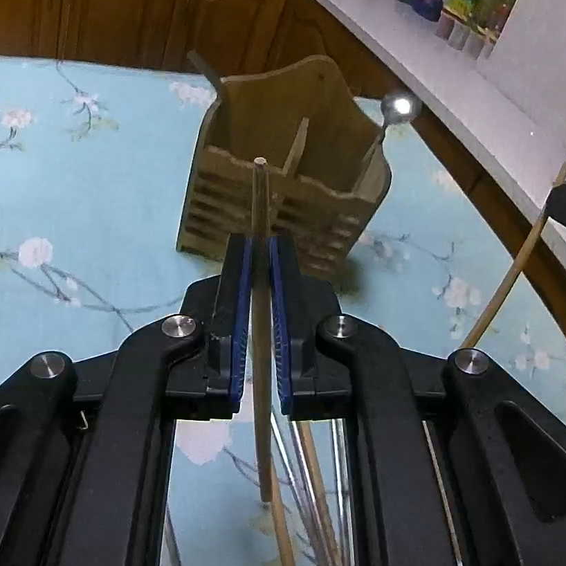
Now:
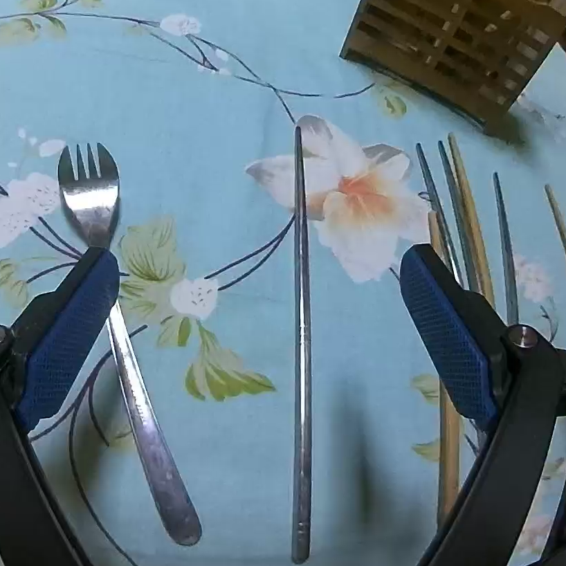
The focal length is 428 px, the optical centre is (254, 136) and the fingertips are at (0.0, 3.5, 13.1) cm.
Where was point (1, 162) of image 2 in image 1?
out of view
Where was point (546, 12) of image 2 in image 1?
[354, 202]
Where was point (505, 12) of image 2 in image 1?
[314, 209]
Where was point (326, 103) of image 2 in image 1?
[163, 311]
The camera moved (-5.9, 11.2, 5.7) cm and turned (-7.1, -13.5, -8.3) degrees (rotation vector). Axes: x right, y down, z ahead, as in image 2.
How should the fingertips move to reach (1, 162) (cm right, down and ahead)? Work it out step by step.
In image 1: out of view, so can't triangulate
Depth by eye ≈ 18.3 cm
Right of the camera ≈ -12.4 cm
Down from the camera ≈ 1.2 cm
From the fingertips = (right, down, depth) - fingertips = (-12.4, 1.2, 18.3) - (0.0, 3.5, 13.1) = (-12.4, -2.3, 5.2) cm
If I closed now, would that point be between the fingertips? no
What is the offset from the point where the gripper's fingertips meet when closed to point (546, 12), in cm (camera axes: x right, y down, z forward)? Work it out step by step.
In image 1: (354, 202)
Lens distortion: too large to triangulate
Depth by eye ≈ 23.4 cm
Right of the camera ≈ 20.0 cm
Down from the camera ≈ -8.5 cm
From the fingertips = (right, down, depth) - fingertips = (20.0, -8.5, 23.4) - (0.0, 3.5, 13.1) = (20.0, -12.0, 10.3) cm
If I closed now, would that point be between the fingertips? no
